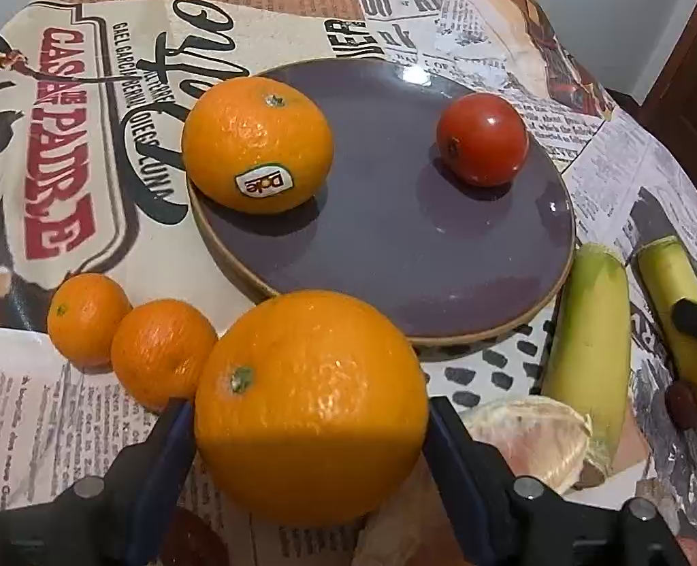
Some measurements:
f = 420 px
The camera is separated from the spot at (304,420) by 3.4 inches.
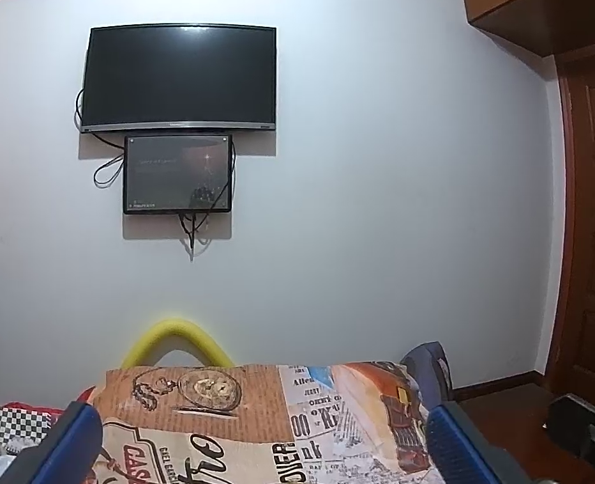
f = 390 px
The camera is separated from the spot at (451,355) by 73.0 inches.
